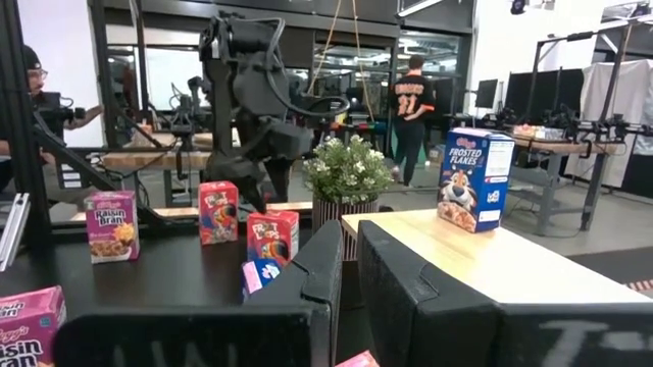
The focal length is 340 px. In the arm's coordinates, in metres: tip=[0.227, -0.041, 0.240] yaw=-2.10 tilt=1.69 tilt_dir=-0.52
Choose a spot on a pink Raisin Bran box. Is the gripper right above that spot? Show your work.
Pink Raisin Bran box: pixel (33, 311)
Where the gripper would land: below the image
Error right in the image ≈ -0.243 m
Error up in the image ≈ 0.135 m
Image right, in the arm's axes = (cos(yaw), sin(yaw)) = (cos(-2.10), sin(-2.10)) = (-0.505, -0.863)
Image up, in the arm's axes = (-sin(yaw), cos(yaw)) = (0.863, -0.505)
Move = error right × image right + error up × image up = -0.243 × (-0.505, -0.863) + 0.135 × (0.863, -0.505) = (0.239, 0.142) m
Target = tip + move = (0.227, -0.041) + (0.239, 0.142) = (0.466, 0.101) m
Distance to move = √(0.239² + 0.142²) = 0.278 m
Lined up (within 0.02 m)? 0.278 ≥ 0.02, so no
